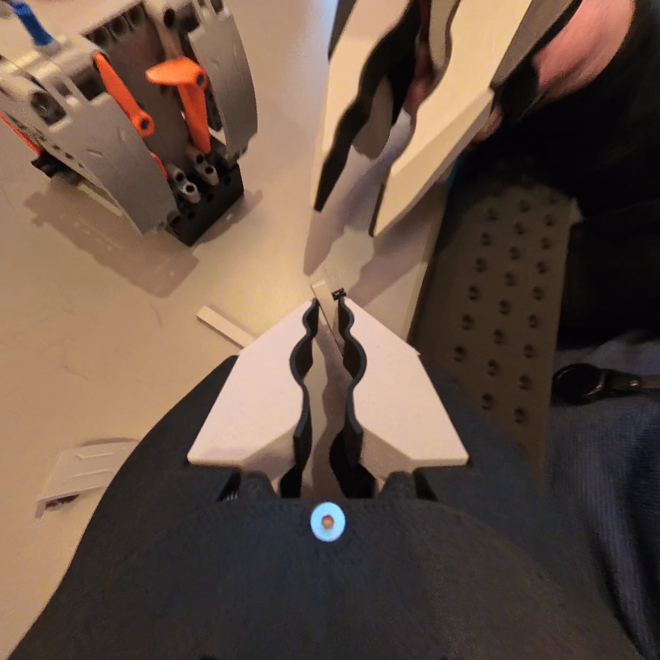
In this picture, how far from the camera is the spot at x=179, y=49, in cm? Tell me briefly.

The z-distance from the camera to the spot at x=179, y=49 is 11.2 centimetres.

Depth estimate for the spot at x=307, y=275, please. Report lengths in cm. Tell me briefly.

Looking through the camera, the spot at x=307, y=275 is about 18.9 centimetres away.

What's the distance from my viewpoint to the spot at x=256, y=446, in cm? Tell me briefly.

From the lens, the spot at x=256, y=446 is about 6.6 centimetres away.

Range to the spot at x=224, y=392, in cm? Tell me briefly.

The camera is separated from the spot at x=224, y=392 by 8.0 centimetres.

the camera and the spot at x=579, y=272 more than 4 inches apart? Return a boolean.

True

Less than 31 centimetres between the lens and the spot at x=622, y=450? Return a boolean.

True

